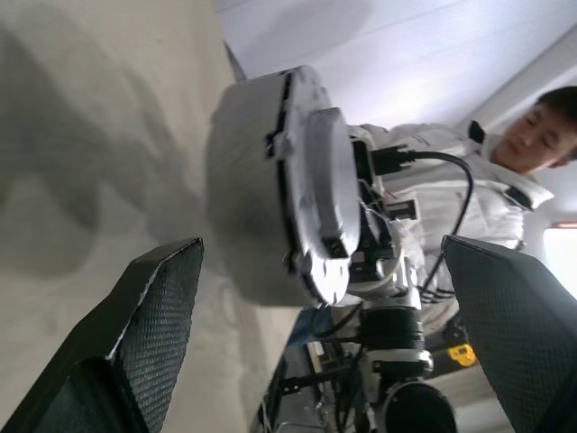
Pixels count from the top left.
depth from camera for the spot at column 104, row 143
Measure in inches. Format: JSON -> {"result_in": 7.2}
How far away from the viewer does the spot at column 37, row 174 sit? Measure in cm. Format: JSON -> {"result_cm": 13.4}
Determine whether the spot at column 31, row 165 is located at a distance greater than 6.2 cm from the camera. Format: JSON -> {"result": true}
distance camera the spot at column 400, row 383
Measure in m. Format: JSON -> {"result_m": 0.325}
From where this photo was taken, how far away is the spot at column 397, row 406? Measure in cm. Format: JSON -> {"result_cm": 31.0}
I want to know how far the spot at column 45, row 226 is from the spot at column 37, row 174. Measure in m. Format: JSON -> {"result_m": 0.021}
